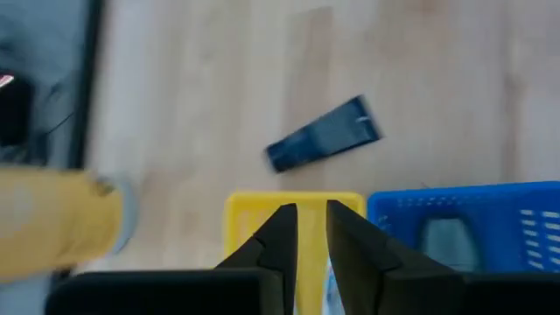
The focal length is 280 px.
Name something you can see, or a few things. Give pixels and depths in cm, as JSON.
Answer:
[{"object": "dark oblong toiletry packet", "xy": [324, 143], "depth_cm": 25.5}]

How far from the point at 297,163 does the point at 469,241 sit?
147 millimetres

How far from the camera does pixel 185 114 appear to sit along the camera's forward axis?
0.340m

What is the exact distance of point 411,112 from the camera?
9.61 inches

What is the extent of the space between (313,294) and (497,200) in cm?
16.0

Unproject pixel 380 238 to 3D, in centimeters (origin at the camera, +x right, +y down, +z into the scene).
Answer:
(2.5, 2.0, 7.3)

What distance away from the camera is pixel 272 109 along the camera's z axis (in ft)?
0.973

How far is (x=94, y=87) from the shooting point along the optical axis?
411 millimetres

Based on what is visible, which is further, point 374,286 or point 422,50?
point 422,50

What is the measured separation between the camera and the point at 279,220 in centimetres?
8.6

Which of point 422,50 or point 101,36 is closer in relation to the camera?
point 422,50

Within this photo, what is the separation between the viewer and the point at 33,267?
0.273m

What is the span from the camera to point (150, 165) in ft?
1.159

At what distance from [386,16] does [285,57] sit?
0.338 feet

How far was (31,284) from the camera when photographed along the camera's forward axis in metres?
0.404

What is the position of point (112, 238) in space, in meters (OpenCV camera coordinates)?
(-0.200, 0.091, 0.331)

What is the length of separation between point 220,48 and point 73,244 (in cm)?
26.6

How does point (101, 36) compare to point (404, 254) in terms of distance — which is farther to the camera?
point (101, 36)
